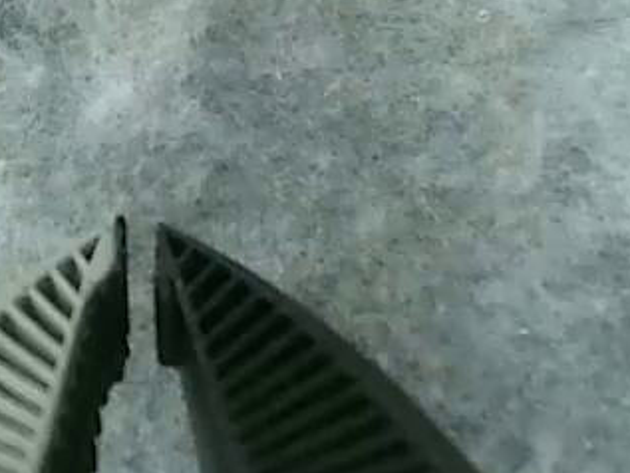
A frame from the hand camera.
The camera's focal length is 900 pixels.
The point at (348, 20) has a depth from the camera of 0.148 metres.
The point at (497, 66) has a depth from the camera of 0.149 metres.
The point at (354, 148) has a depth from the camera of 0.145 metres.
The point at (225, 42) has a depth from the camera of 0.145 metres.
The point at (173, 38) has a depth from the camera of 0.145 metres.
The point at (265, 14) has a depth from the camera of 0.147 metres.
